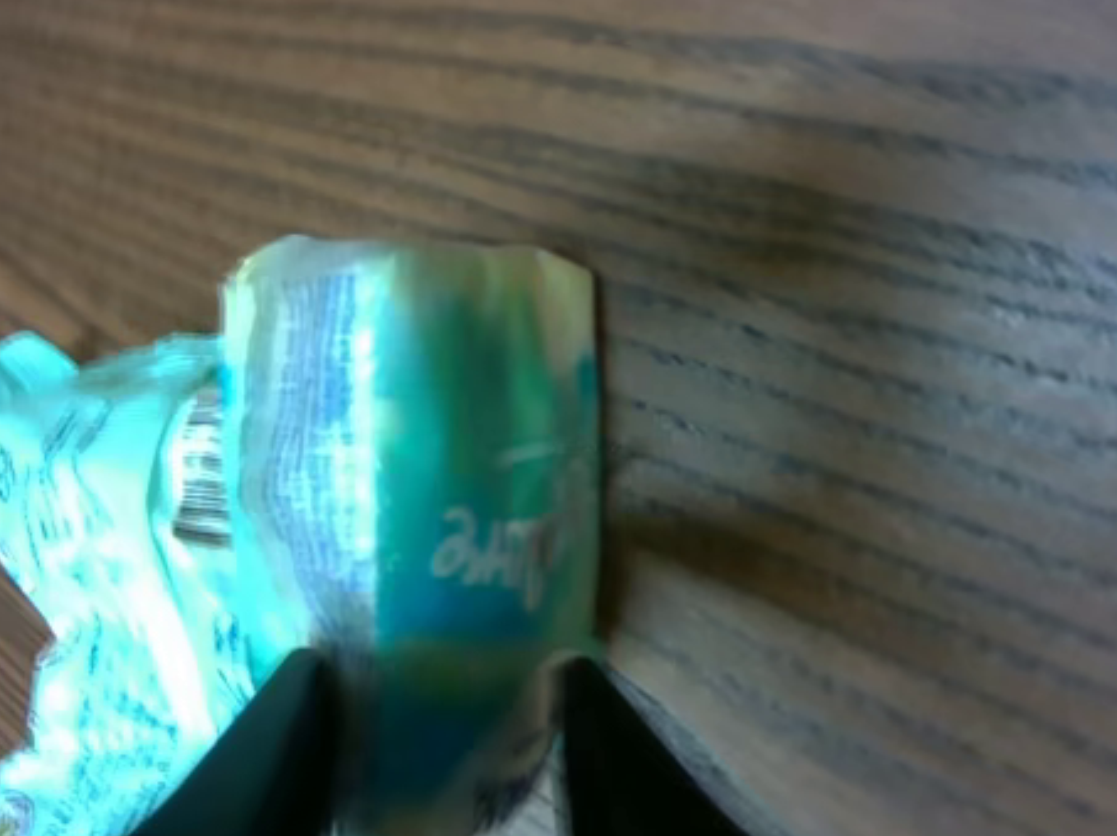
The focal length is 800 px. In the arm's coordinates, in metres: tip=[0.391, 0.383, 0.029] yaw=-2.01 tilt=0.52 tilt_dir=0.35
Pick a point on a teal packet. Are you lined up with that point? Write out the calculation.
Teal packet: at (410, 376)
Where the gripper would land: (464, 694)
Offset right in the image ≈ 0.001 m
Offset up in the image ≈ 0.038 m
Image right, in the arm's axes = (cos(yaw), sin(yaw)) = (cos(-2.01), sin(-2.01)) = (-0.425, -0.905)
Image up, in the arm's axes = (-sin(yaw), cos(yaw)) = (0.905, -0.425)
Move = offset right × image right + offset up × image up = 0.001 × (-0.425, -0.905) + 0.038 × (0.905, -0.425) = (0.034, -0.017) m
Target = tip + move = (0.391, 0.383) + (0.034, -0.017) = (0.425, 0.366) m
Length of the move = √(0.034² + (-0.017)²) = 0.038 m
Lined up (within 0.02 m)? 0.038 ≥ 0.02, so no
